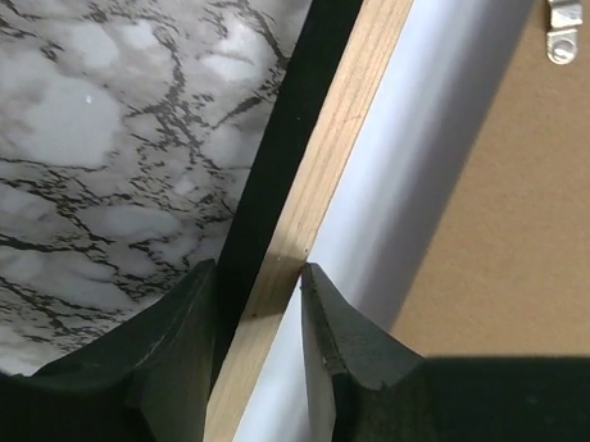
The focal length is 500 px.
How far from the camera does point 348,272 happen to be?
6.98 inches

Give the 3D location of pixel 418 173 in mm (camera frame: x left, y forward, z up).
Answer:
(-42, 173, 16)

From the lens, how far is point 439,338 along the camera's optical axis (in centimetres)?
20.4

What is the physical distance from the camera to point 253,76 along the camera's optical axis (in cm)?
13.2

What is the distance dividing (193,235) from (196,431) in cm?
5.3

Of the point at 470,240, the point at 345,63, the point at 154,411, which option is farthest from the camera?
the point at 470,240

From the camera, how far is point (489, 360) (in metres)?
0.04

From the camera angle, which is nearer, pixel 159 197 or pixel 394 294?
pixel 159 197

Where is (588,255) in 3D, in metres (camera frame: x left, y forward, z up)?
(-0.112, 0.193, -0.013)

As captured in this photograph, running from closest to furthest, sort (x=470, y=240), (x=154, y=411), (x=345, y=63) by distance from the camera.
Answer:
(x=154, y=411), (x=345, y=63), (x=470, y=240)

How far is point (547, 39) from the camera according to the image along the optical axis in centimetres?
17.0

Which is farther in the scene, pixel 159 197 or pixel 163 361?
pixel 159 197

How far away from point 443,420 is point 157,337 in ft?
0.22

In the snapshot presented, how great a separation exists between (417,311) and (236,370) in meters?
0.09

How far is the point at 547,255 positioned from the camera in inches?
7.58

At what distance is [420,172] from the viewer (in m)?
0.17

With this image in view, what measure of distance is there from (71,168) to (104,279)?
0.03 meters

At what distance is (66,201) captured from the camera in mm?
120

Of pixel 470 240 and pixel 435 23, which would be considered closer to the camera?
pixel 435 23

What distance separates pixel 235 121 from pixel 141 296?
0.186ft

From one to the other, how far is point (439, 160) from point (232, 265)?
0.272ft

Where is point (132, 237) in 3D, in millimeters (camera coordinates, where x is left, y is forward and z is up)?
(43, 134, -4)

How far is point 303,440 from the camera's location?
0.666 ft
